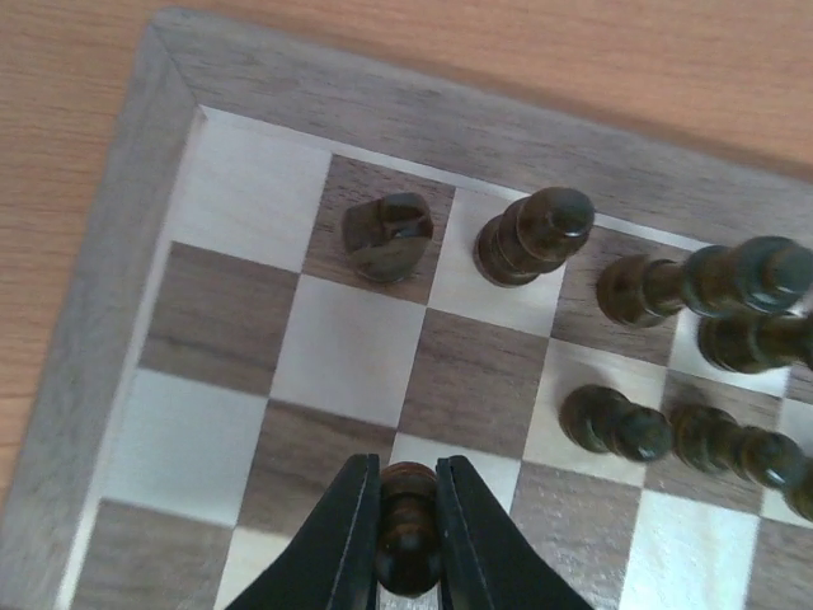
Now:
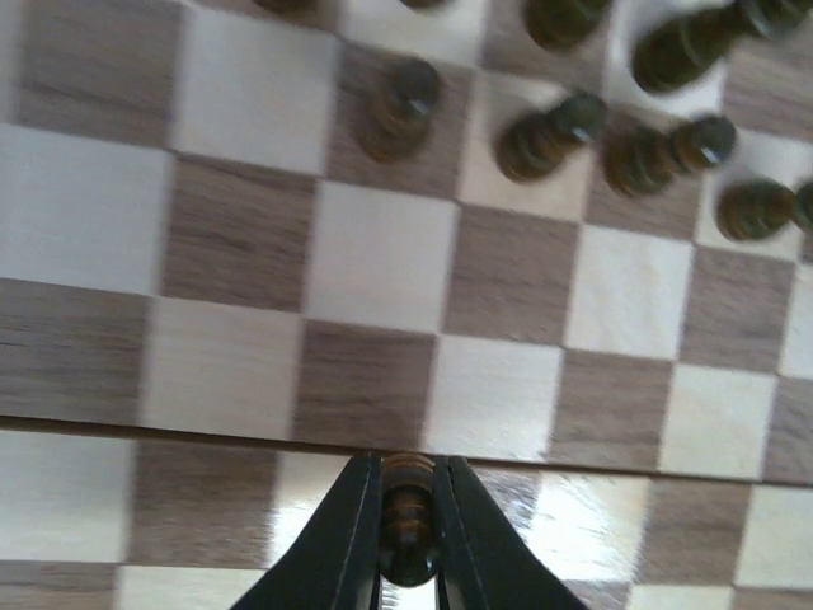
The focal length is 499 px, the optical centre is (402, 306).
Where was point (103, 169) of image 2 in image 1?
[208, 410]
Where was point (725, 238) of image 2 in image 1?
[795, 514]
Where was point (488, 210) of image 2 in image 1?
[550, 470]
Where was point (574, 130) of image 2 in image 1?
[639, 449]
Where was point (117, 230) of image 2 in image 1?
[212, 464]
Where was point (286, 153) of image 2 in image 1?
[368, 406]
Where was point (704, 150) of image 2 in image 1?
[769, 471]
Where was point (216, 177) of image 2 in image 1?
[304, 424]
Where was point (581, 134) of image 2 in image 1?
[645, 452]
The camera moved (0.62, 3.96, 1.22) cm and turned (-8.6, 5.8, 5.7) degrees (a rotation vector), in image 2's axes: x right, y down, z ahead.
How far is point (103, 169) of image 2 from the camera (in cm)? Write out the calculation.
In image 1: (208, 410)
Lens distortion: small
Corrected for the turn = (208, 410) rotated by (8.6, -5.8, -5.7) degrees = (161, 358)
Shift in y = 358 - 169 = 189 px
Pixels from centre = 358 - 306 = 52 px
Depth = (focal length · move down - pixels from centre · move ahead) / shift = (499 · 3.96 - 52 · 1.22) / 189 = (1976.04 - 63.44) / 189 = 1912.6 / 189 = 10.1 cm
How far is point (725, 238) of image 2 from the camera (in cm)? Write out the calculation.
In image 1: (795, 514)
Lens distortion: small
Corrected for the turn = (795, 514) rotated by (8.6, -5.8, -5.7) degrees = (718, 387)
Shift in y = 387 - 238 = 149 px
Pixels from centre = 387 - 306 = 81 px
Depth = (focal length · move down - pixels from centre · move ahead) / shift = (499 · 3.96 - 81 · 1.22) / 149 = (1976.04 - 98.82) / 149 = 1877.22 / 149 = 12.6 cm
